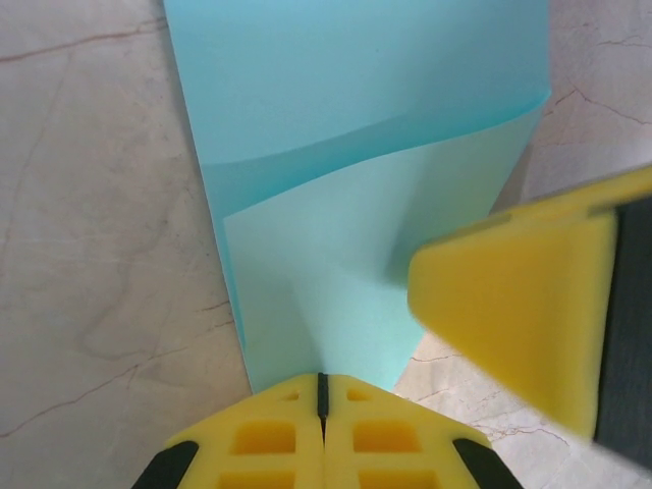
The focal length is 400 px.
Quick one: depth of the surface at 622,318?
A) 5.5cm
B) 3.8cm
A) 5.5cm
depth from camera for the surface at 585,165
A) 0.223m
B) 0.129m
B) 0.129m
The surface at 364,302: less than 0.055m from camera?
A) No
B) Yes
A) No
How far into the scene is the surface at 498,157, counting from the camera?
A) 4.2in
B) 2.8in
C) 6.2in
A) 4.2in
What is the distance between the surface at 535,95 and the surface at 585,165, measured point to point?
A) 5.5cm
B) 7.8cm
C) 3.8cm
C) 3.8cm
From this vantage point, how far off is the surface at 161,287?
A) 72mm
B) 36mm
A) 72mm
